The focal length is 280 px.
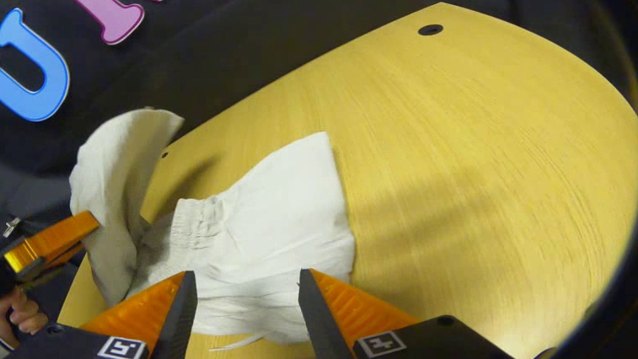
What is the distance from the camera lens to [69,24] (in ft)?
1.033

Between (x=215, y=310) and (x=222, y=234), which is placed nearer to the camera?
(x=215, y=310)

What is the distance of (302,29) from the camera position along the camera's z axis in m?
0.520

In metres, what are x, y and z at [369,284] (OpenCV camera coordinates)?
(0.048, 0.099, 0.212)

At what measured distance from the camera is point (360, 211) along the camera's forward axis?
10.59 inches

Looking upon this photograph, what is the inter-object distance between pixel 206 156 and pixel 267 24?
0.359 m

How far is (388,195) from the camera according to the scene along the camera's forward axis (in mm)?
268

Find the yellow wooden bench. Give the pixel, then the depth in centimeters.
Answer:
(453,127), 28.3 centimeters

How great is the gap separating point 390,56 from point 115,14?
59.2cm

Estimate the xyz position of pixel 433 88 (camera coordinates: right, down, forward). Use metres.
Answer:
(0.172, -0.137, 0.342)

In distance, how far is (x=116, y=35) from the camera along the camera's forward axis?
39.4 centimetres

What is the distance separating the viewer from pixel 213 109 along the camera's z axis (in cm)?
62.1

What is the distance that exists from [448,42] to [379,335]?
50.8 centimetres

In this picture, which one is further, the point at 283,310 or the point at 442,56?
the point at 442,56

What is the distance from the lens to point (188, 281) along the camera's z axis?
0.399ft

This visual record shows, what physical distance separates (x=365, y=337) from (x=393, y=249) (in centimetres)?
15.1

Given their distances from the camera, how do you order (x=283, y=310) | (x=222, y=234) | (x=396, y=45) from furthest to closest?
(x=396, y=45)
(x=222, y=234)
(x=283, y=310)

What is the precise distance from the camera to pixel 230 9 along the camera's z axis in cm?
44.1
